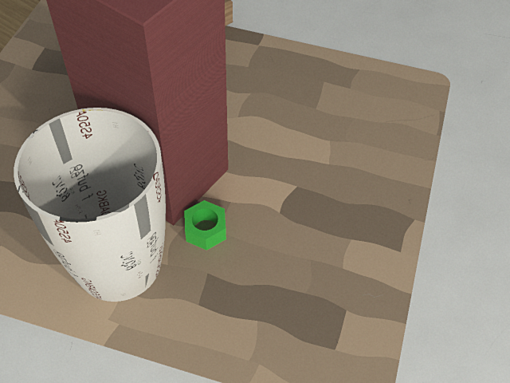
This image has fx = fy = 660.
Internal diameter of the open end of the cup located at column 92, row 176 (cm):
6.9
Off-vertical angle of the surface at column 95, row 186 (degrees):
7
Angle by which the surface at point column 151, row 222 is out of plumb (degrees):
3
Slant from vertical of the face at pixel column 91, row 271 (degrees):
6
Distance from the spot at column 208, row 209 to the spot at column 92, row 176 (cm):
7.7
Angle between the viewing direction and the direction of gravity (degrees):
36
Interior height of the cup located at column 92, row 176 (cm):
9.8
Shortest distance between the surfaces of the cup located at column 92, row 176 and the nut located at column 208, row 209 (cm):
1.5
